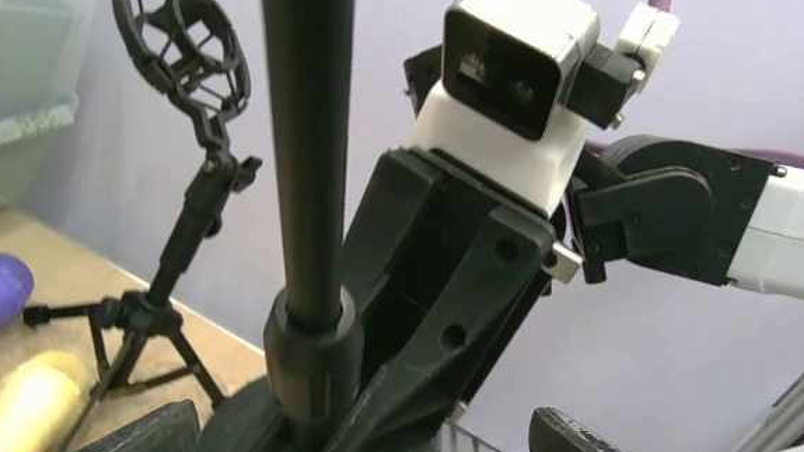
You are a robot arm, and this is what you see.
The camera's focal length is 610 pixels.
If the gripper visits the cream plastic microphone and then comes home, is the outward part of the trip rightward as seen from the wrist camera?
Options: no | yes
no

If only the right half of the picture were kept, would the cream plastic microphone be cropped out?
Options: yes | no
yes

